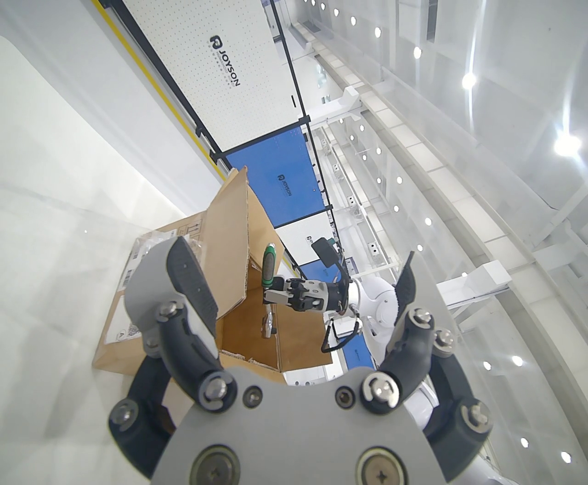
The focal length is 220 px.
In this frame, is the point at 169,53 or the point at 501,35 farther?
the point at 501,35

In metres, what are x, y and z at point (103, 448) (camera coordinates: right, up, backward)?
(-0.254, -0.265, -0.251)

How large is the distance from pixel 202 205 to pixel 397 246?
677.0 cm

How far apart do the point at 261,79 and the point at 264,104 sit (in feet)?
0.706

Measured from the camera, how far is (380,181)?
313.14 inches

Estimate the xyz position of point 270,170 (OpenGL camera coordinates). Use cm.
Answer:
(-36.0, 89.2, -267.9)

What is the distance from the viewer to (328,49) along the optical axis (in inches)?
318.66

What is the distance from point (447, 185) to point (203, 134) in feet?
19.278

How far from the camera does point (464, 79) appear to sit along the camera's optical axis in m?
4.628

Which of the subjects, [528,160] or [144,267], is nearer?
[144,267]

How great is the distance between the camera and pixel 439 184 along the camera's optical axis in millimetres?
5594

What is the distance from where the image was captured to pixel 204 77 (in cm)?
186.4

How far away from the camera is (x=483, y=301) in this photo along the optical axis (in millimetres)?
5462

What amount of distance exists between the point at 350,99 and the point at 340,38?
118.06 inches

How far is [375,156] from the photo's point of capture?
25.311 feet

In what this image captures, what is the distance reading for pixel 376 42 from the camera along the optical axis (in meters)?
6.410

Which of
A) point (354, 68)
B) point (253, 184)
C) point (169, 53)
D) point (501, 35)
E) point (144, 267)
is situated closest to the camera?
point (144, 267)

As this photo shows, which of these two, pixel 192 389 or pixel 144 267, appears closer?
pixel 192 389

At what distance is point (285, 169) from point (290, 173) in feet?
0.322

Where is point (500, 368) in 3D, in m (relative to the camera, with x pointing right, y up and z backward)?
(5.119, -3.223, -5.205)

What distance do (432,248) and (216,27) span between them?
22.117 feet

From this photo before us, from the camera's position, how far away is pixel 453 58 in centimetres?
465.6

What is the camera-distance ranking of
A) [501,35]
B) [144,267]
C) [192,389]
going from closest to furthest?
[192,389], [144,267], [501,35]
